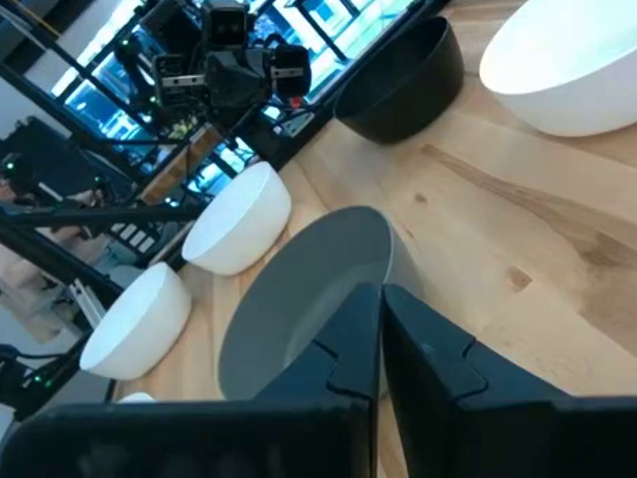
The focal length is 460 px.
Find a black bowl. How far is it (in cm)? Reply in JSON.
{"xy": [401, 90], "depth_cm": 44.0}
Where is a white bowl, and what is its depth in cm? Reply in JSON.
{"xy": [618, 38], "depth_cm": 33.5}
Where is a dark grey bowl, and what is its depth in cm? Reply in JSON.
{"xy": [345, 253], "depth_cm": 35.7}
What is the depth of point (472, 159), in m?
0.377
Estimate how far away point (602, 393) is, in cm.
19.3
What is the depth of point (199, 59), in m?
0.526
